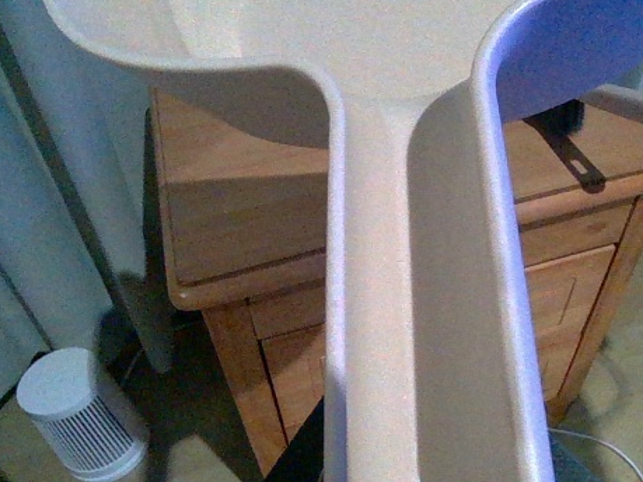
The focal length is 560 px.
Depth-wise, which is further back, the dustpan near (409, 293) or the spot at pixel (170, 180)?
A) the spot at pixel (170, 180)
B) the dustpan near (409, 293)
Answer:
A)
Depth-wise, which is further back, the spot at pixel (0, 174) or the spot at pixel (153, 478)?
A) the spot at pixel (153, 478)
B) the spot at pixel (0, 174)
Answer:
A)
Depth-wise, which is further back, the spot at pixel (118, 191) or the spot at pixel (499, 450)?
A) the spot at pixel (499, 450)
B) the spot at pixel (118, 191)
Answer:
B)
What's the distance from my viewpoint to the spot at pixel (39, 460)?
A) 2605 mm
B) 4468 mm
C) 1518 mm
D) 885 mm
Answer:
D)
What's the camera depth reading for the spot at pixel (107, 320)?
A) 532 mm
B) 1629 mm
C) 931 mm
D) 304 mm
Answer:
C)
